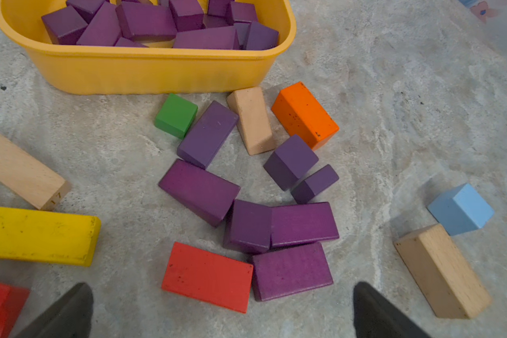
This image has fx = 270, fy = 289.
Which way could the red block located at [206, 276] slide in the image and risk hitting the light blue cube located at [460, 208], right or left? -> right
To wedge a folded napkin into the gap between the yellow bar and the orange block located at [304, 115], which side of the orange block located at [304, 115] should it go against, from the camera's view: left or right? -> left
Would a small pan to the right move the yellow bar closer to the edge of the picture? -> yes
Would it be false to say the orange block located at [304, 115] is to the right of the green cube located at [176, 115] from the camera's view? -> no
